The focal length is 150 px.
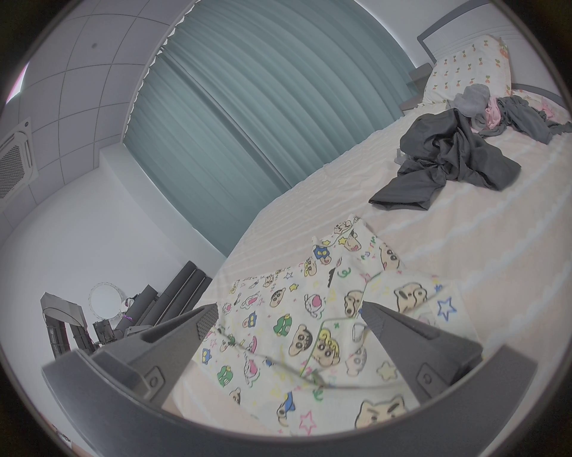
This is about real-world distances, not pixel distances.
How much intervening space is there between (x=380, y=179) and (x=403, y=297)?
37.9 centimetres

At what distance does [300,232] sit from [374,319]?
46.4cm

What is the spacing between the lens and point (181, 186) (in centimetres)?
183.3

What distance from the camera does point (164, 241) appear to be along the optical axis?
1848 mm

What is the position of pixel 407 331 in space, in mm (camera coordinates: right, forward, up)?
(54, 49, -46)

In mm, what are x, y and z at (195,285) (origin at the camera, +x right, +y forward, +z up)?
(-1254, 1890, -786)

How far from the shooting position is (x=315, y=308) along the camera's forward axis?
251mm

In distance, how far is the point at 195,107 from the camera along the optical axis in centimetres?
122.7

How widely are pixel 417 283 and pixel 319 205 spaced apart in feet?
1.602

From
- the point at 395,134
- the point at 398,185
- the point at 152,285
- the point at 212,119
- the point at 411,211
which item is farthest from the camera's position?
the point at 152,285

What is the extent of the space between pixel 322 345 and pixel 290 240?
0.394 metres

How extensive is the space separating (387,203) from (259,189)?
1.502 m

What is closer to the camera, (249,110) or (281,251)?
(281,251)

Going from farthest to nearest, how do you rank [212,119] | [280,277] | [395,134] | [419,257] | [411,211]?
[212,119] > [395,134] > [280,277] > [411,211] > [419,257]

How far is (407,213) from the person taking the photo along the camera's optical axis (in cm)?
25.3

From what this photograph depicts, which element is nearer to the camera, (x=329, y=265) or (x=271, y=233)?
(x=329, y=265)

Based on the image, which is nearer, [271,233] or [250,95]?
[271,233]

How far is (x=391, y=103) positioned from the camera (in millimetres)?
935

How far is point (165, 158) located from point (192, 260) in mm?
1490

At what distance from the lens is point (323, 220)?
0.485 meters

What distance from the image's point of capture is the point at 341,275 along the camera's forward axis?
23.1 centimetres

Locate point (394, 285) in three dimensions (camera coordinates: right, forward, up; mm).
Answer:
(135, 160, -70)

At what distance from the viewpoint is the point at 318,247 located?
1.164ft
